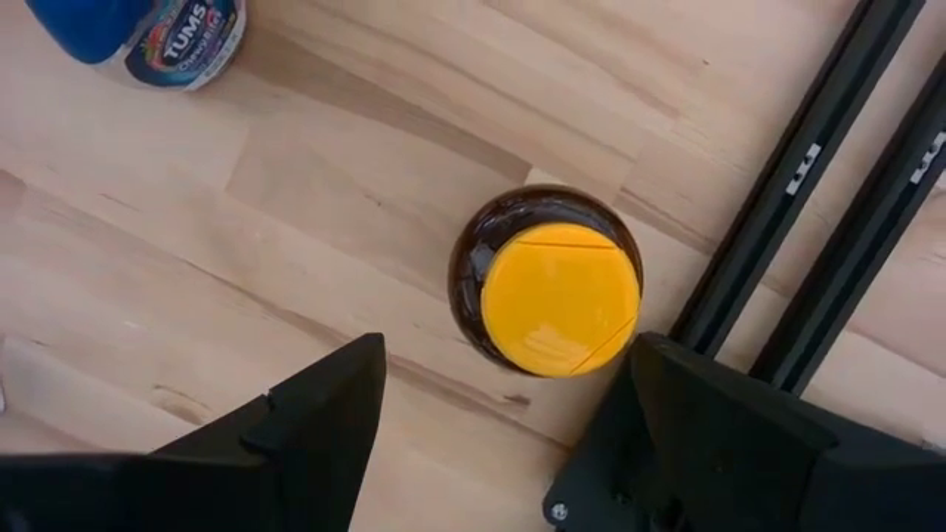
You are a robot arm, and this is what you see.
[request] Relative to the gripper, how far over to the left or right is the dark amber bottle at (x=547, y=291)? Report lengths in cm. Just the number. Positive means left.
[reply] -1.3
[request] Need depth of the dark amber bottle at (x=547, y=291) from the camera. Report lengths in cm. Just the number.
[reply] 14.3
